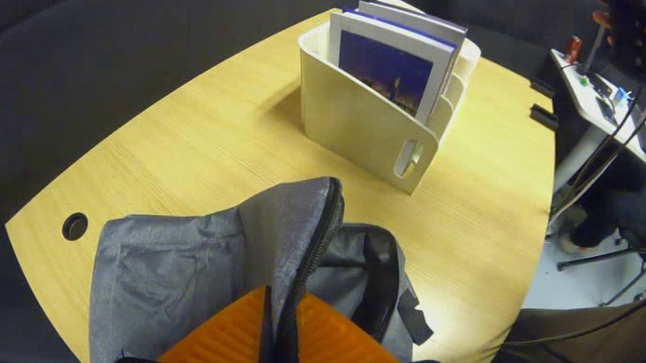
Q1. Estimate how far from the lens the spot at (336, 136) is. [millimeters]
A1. I'd estimate 466 millimeters.

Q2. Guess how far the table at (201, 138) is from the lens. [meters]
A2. Somewhere near 0.494 meters.

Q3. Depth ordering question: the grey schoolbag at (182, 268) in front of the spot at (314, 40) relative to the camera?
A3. yes

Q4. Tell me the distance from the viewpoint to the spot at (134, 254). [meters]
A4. Approximately 0.318 meters.

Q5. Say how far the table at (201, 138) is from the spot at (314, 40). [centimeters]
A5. Estimated: 27.4 centimeters.

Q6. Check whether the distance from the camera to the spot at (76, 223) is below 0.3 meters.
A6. no

